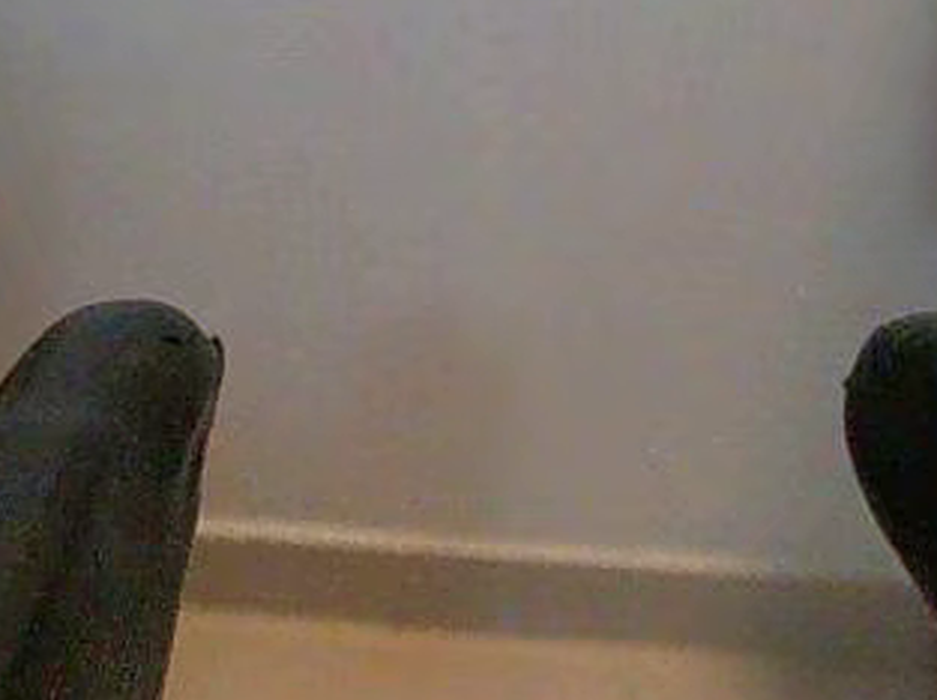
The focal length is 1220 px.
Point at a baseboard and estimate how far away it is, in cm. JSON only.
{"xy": [498, 602], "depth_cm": 92.9}
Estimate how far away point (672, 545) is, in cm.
89.9
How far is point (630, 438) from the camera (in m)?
0.844
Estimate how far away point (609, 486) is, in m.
0.874
